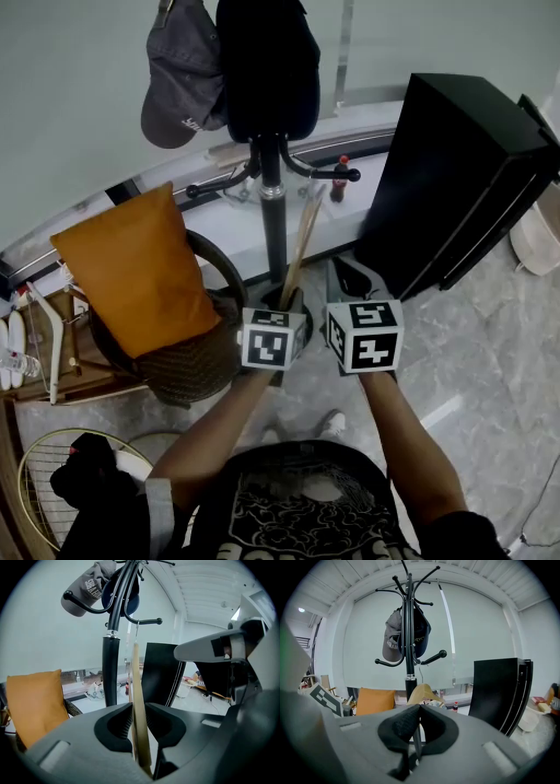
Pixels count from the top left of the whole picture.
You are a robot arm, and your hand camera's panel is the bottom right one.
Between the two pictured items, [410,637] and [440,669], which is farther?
[440,669]

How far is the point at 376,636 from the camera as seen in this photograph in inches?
27.03

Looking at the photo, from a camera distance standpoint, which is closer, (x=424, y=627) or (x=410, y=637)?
(x=410, y=637)

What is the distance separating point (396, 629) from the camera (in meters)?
0.275

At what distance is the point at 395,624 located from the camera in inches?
10.41

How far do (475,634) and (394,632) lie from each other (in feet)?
3.132

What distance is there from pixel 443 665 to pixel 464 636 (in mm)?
448

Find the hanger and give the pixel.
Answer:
(422, 692)

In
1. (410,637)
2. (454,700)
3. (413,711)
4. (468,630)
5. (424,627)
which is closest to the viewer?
(413,711)

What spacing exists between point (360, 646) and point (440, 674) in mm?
1129

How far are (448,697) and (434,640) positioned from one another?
0.848 metres

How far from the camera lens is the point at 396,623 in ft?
0.864

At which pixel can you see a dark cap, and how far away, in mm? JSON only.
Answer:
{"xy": [420, 636], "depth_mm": 295}

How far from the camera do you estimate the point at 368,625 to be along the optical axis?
0.681m

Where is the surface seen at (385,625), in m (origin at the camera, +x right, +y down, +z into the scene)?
(-0.444, -0.587, 0.673)

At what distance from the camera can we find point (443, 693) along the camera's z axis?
37.44 inches

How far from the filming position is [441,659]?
2.257 feet

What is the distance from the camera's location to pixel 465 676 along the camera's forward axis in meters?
0.692

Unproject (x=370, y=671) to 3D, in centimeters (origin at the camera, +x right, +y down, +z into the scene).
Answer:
(-64.2, -0.7, 72.1)
